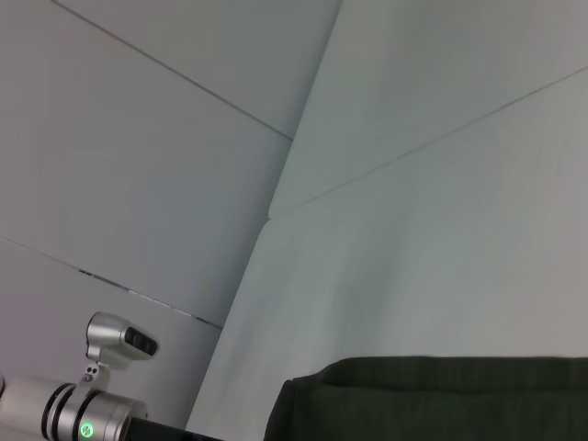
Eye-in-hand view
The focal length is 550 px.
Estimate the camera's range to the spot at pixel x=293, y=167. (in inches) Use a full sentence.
Along the camera's viewing axis, the spot at pixel x=293, y=167 is 40.0 in out.
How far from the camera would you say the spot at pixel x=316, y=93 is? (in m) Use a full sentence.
The depth of the spot at pixel x=316, y=93 is 1.088 m.
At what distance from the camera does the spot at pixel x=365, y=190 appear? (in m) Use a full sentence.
The range from the camera to the spot at pixel x=365, y=190 is 0.705 m.
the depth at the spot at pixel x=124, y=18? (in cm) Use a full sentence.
The depth of the spot at pixel x=124, y=18 is 100.4 cm.
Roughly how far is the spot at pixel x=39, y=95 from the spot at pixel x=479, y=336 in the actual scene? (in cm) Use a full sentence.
Going straight from the spot at pixel x=39, y=95 to the spot at pixel x=479, y=336 covers 81.9 cm.
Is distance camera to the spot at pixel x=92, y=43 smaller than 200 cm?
yes
